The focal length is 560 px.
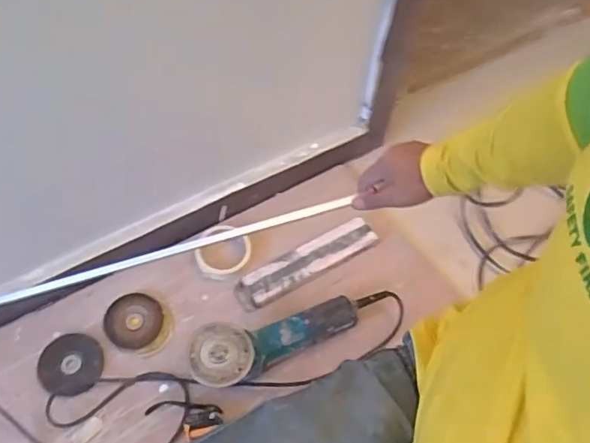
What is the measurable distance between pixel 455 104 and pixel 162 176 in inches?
26.17

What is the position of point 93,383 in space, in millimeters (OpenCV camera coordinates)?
(-311, 249, 848)

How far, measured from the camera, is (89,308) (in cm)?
91.6

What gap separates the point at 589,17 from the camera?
1.380 metres

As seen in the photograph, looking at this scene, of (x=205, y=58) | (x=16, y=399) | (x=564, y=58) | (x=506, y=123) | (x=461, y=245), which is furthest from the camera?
(x=564, y=58)

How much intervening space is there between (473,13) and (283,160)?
0.639 m

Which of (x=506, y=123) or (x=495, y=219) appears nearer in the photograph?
(x=506, y=123)

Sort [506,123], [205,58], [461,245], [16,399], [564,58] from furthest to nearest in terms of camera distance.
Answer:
[564,58] > [461,245] > [205,58] > [16,399] > [506,123]

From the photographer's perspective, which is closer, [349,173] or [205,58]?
[205,58]

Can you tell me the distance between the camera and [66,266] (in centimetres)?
85.9

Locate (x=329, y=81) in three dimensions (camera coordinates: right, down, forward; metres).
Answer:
(0.060, -0.248, 1.003)

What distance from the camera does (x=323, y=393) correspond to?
43.3 centimetres

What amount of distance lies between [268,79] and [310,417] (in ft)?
2.299

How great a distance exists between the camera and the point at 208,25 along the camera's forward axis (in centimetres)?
87.9

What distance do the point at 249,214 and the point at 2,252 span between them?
462mm

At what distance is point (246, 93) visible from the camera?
997 mm

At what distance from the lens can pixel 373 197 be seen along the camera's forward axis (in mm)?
702

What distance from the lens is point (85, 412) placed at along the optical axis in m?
0.825

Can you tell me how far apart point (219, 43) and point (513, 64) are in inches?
28.57

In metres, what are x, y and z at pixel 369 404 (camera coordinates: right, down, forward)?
(0.055, 0.135, 0.418)

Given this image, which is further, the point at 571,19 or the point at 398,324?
the point at 571,19

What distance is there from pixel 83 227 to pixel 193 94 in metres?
0.340

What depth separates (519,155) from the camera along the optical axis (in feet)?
1.847
